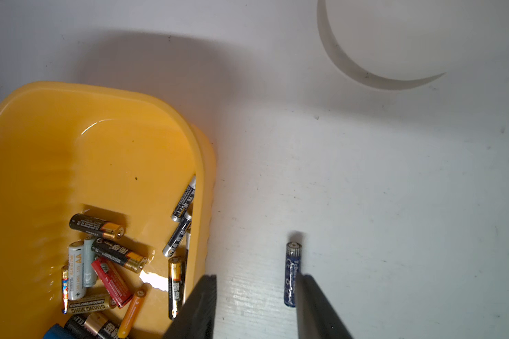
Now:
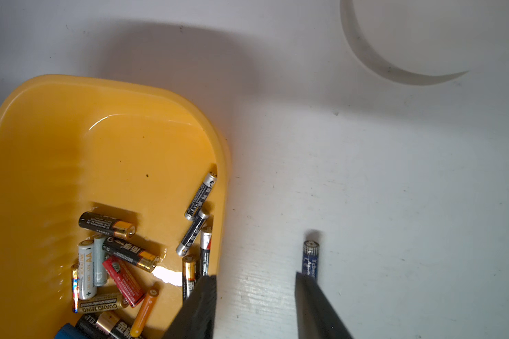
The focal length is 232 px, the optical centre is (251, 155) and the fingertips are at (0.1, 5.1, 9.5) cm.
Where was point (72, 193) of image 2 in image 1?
[63, 196]
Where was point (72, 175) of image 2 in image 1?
[64, 178]
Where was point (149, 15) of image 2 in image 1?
[139, 26]
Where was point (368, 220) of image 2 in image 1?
[349, 221]
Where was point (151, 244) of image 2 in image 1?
[138, 245]
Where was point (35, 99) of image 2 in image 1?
[30, 104]
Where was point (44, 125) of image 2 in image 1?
[36, 129]
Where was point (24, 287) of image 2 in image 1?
[14, 287]
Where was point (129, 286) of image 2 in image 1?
[116, 287]
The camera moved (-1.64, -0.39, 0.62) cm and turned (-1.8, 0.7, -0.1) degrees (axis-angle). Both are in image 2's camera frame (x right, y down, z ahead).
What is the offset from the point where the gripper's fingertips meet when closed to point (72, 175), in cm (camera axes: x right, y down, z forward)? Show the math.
In image 1: (64, 178)
Lens distortion: small
Corrected for the turn = (64, 178) rotated by (1.8, -0.7, 0.1) degrees = (60, 171)
Parallax in x = 60 − 72 = -12 px
Pixels from centre = 60 − 251 = -191 px
Depth = (focal length × move right − pixels from centre × move ahead) / parallax = (232 × (-1.64) − (-191) × 0.62) / (-12) = (-380.48 − (-118.42)) / (-12) = -262.06 / (-12) = 21.8 cm
Right of the camera ≈ -17.0 cm
Down from the camera ≈ 1.8 cm
From the fingertips = (right, down, depth) − fingertips = (-17.0, 1.8, 21.8) − (0.1, 5.1, 9.5) = (-17.1, -3.3, 12.3) cm
Would the fingertips close on that exact spot? no
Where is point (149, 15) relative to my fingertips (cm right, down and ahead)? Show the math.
In image 1: (139, 26)
Lens distortion: small
Corrected for the turn = (139, 26) rotated by (1.8, -0.7, 0.1) degrees = (134, 15)
Parallax in x = 134 − 149 = -15 px
Pixels from centre = 134 − 251 = -117 px
Depth = (focal length × move right − pixels from centre × move ahead) / parallax = (232 × (-1.64) − (-117) × 0.62) / (-15) = (-380.48 − (-72.54)) / (-15) = -307.94 / (-15) = 20.5 cm
Right of the camera ≈ -9.1 cm
Down from the camera ≈ -11.6 cm
From the fingertips = (right, down, depth) − fingertips = (-9.1, -11.6, 20.5) − (0.1, 5.1, 9.5) = (-9.2, -16.7, 11.0) cm
Would the fingertips close on that exact spot? no
